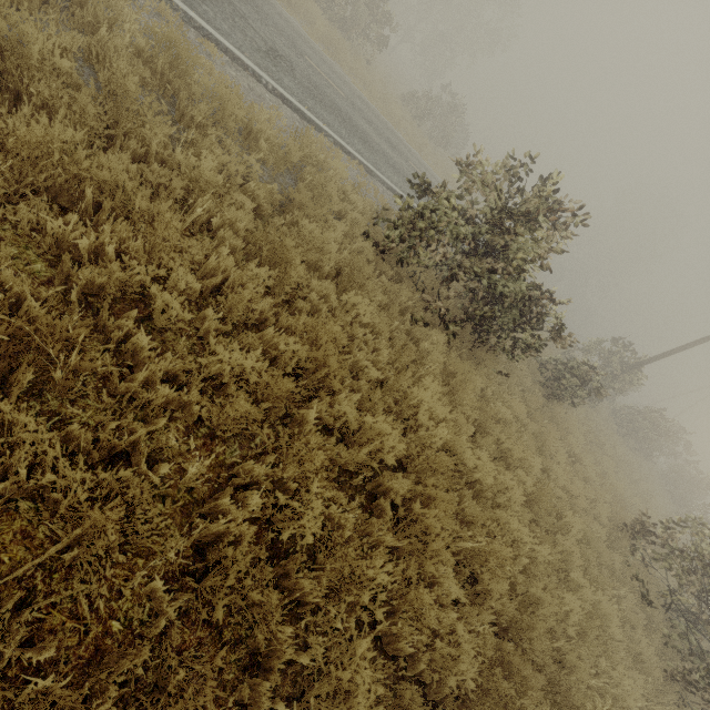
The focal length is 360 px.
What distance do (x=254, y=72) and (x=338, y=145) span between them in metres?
2.60

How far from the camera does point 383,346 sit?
5609mm

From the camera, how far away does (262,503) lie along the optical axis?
3197 millimetres

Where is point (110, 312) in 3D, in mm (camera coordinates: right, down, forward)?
(-2097, -366, 3043)

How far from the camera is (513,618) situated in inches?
183

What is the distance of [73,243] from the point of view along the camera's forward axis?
2932mm

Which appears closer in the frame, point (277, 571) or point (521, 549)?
point (277, 571)

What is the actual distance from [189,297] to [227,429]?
4.88ft

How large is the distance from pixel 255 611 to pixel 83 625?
104cm

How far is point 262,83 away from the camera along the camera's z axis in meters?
7.58

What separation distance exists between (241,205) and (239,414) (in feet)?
11.0

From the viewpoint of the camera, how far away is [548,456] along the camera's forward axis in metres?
9.37

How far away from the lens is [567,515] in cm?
758

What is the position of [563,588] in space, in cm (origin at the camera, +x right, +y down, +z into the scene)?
(363, 407, 619)

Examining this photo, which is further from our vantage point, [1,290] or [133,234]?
[133,234]

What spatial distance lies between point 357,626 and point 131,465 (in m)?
2.48

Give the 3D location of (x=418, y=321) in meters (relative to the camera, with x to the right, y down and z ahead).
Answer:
(1.34, -0.71, 7.48)

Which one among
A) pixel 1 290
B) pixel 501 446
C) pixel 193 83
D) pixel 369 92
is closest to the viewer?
pixel 1 290

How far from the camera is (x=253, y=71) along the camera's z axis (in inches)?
292

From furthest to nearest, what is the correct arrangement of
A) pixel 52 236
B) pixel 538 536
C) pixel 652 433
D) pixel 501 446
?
pixel 652 433 → pixel 501 446 → pixel 538 536 → pixel 52 236

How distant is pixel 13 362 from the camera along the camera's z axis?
7.86ft

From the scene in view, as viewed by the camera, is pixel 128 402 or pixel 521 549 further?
pixel 521 549

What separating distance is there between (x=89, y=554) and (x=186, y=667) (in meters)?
1.01
